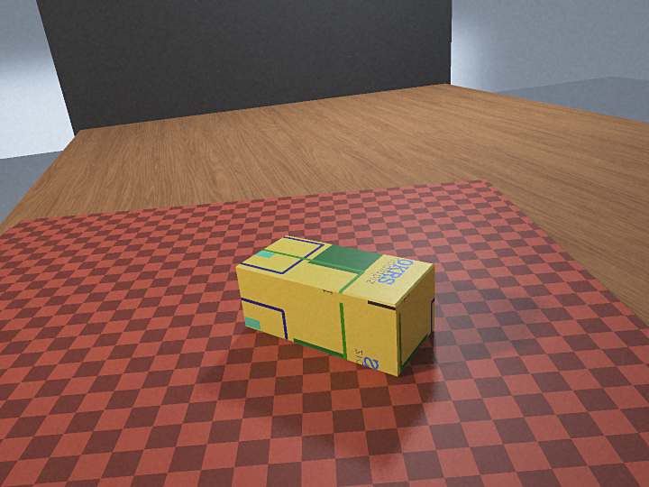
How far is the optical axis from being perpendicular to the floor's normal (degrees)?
around 24 deg
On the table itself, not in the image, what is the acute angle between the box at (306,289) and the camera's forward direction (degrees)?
around 55 deg
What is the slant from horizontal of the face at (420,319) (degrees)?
around 90 deg
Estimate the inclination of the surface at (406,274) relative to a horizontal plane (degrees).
around 0 deg
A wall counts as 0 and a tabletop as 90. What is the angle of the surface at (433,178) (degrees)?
around 90 deg
